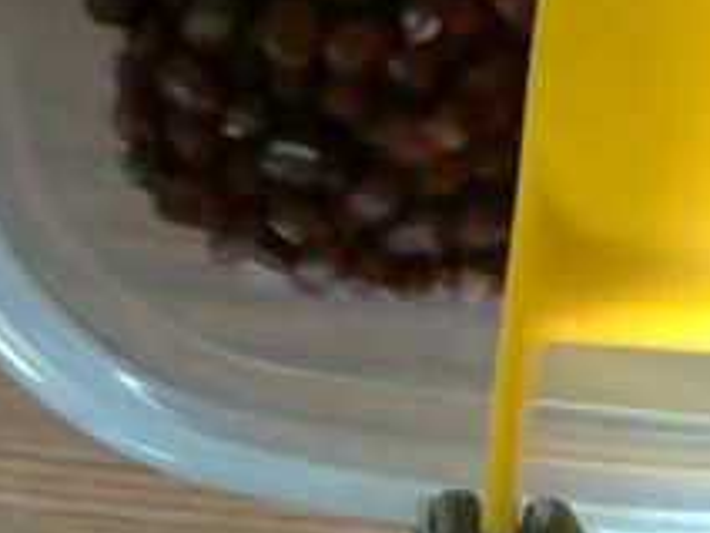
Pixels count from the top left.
depth reading for the spot at <75, 440>: 19.0 centimeters.
the spot at <607, 470> depth from viewpoint: 17.5 centimeters.
the spot at <668, 514> depth: 17.6 centimeters.
d(the spot at <229, 58>, the spot at <239, 155>): 1.1 centimeters.
distant one of the spot at <701, 5>, the spot at <423, 209>: The spot at <423, 209>.
